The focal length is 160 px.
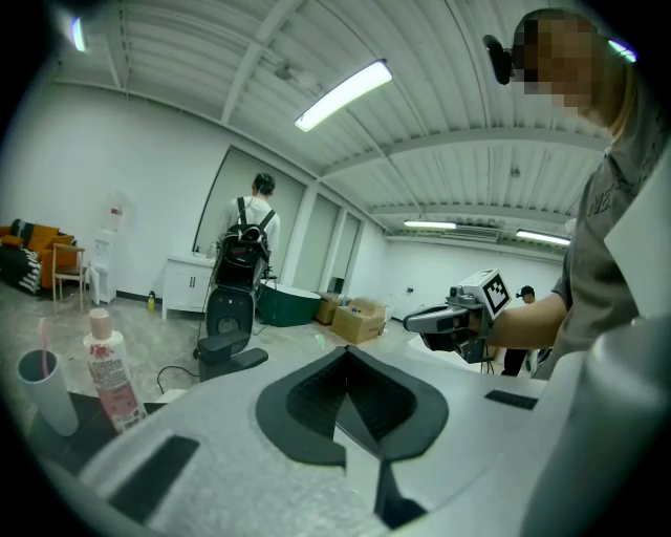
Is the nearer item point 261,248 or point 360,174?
point 261,248

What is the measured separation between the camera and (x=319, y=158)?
2.465 meters

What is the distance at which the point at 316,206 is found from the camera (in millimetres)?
3215

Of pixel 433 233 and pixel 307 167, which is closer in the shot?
pixel 307 167

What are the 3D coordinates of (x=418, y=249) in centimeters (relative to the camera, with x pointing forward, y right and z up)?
(452.0, 233.9, 60.0)

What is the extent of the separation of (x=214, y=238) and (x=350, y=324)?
2521 mm

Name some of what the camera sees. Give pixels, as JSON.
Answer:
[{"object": "pale cup", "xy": [50, 396]}]

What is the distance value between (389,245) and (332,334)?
143.26 inches

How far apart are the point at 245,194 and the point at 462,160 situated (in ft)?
10.665

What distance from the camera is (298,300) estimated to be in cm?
237.2

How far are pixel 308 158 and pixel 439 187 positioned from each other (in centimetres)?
236.0

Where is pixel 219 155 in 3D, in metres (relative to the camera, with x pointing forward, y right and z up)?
(1.738, -1.832, 1.705)

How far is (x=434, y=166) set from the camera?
6.215ft

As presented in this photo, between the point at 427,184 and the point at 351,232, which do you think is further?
the point at 351,232

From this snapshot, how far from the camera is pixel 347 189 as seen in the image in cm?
328.6

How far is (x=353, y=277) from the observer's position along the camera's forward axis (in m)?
4.265

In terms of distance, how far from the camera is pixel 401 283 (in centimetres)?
472.4

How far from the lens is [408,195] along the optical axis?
2.936m
